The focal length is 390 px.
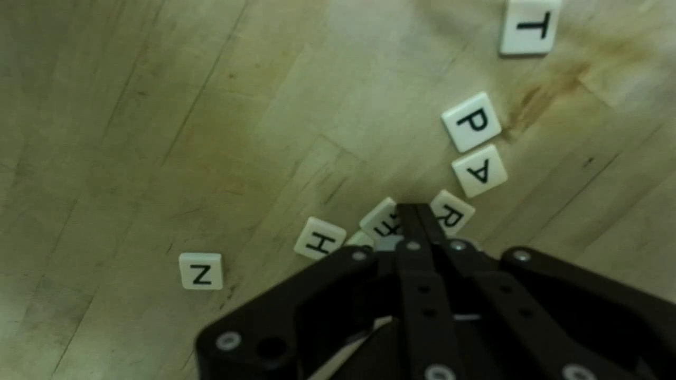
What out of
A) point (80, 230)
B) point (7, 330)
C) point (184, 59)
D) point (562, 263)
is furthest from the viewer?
point (7, 330)

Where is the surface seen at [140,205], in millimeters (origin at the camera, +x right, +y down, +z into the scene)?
(-86, 6, 167)

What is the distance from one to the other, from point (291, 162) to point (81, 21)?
0.286 ft

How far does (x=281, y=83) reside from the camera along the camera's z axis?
14.6 centimetres

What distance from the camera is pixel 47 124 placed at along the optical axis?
0.15 metres

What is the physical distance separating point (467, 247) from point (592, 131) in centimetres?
8.4

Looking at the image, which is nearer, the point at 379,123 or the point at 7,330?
the point at 379,123

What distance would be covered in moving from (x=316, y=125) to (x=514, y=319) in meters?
0.10

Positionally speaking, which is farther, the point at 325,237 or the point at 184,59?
the point at 325,237

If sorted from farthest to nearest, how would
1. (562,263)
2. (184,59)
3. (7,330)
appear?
(7,330) → (184,59) → (562,263)

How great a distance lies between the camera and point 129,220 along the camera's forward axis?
0.17 metres

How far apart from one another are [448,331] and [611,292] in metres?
0.05

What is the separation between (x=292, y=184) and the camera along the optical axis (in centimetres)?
16.6

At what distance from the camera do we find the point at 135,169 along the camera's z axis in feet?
0.52

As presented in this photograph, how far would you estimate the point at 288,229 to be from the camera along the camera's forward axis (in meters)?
0.18

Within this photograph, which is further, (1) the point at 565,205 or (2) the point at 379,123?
(1) the point at 565,205

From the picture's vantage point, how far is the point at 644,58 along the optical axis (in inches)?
5.86

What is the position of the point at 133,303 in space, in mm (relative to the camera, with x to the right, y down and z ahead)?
(-103, 55, 192)

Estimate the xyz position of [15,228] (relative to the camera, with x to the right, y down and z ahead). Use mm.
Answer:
(-141, 16, 169)

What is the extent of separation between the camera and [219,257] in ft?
0.58

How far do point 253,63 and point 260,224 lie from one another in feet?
0.23

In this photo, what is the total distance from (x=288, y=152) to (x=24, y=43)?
0.10 meters

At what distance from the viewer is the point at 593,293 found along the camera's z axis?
101mm
